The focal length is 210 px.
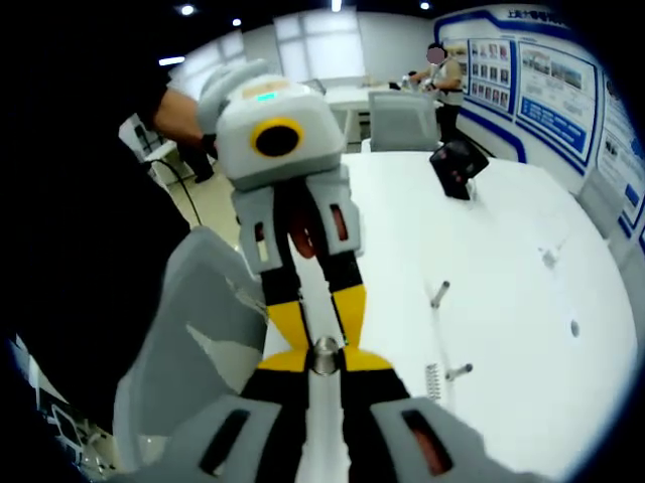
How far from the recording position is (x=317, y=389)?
23.0 cm

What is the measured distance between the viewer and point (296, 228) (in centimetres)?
16.3

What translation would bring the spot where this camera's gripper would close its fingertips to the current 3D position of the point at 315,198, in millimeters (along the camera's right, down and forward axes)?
(-10, -95, 10)

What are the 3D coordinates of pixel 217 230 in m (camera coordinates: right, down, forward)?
(-1.039, -0.177, 1.836)

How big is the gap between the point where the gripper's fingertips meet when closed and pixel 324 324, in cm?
17.6

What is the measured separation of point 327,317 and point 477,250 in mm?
313

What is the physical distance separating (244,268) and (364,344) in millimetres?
212

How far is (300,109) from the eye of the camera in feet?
0.269

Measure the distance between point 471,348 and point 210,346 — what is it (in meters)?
0.386

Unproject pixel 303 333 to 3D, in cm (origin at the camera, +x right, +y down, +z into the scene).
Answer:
(-1.3, 5.1, 12.0)

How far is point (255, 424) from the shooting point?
0.146 feet

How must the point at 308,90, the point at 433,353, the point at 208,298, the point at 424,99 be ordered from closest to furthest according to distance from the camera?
the point at 308,90, the point at 433,353, the point at 208,298, the point at 424,99

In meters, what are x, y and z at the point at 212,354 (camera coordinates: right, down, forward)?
(-0.175, 0.163, 0.264)

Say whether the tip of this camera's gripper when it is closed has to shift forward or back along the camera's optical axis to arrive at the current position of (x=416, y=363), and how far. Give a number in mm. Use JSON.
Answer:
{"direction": "forward", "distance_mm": 108}

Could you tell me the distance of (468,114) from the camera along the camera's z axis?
235.0 centimetres

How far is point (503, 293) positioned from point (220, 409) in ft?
1.341

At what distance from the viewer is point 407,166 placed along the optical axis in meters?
0.574

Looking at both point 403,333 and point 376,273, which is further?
point 376,273

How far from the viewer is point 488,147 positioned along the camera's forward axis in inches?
85.26

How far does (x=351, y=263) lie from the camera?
0.416 feet

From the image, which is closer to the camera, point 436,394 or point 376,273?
point 436,394

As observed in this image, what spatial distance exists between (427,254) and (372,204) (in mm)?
177

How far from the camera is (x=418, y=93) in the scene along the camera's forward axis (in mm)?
1015

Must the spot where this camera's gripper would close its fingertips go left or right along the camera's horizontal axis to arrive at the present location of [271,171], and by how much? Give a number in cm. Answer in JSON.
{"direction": "left", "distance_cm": 3.6}

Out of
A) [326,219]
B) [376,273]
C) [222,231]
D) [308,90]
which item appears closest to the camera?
[308,90]

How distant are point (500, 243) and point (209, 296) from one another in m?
0.553

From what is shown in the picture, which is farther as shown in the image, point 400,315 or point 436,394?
point 400,315
